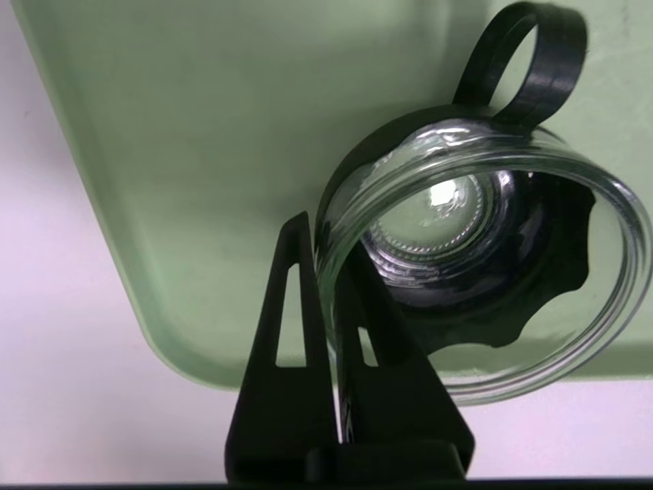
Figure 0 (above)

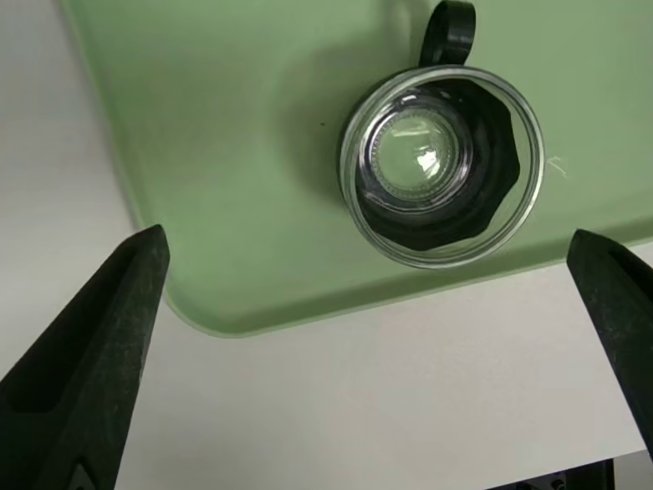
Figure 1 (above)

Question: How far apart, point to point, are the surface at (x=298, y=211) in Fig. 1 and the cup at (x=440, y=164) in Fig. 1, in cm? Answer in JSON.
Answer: {"result_cm": 6.9}

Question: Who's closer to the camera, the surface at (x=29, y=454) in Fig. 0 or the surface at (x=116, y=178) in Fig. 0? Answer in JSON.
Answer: {"result": "surface at (x=116, y=178) in Fig. 0"}

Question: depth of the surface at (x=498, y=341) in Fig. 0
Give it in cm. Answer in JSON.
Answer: {"result_cm": 16.9}

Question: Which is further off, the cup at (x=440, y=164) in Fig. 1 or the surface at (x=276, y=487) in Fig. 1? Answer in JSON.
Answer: {"result": "surface at (x=276, y=487) in Fig. 1"}

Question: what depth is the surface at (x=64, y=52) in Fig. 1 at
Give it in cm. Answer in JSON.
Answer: {"result_cm": 22.3}

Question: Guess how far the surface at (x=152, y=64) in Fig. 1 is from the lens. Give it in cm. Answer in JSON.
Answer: {"result_cm": 22.7}

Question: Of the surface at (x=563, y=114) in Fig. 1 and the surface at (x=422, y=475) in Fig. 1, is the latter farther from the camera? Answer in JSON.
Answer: {"result": true}

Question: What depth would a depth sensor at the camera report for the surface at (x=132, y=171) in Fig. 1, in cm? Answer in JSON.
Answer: {"result_cm": 23.8}

